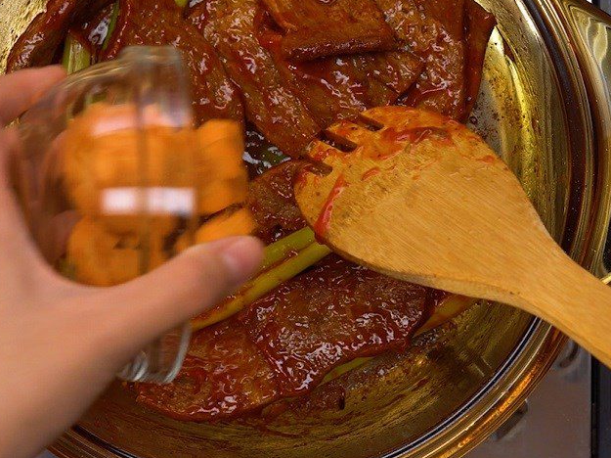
Quick one: the green scallion stalk at <262, 285> or the clear glass cup, which is farther out from the camera? Reply in plain English. Answer: Between the green scallion stalk at <262, 285> and the clear glass cup, the one that lies farther from the camera is the green scallion stalk.
Quick one: the point at <384, 338> or the point at <152, 104>, which is farther out from the camera? Reply in plain English. Answer: Between the point at <384, 338> and the point at <152, 104>, the one that lies farther from the camera is the point at <384, 338>.
Quick one: the point at <385, 181> or the point at <97, 266>, which is farther out from the camera? Reply in plain English. Answer: Between the point at <385, 181> and the point at <97, 266>, the one that lies farther from the camera is the point at <385, 181>.
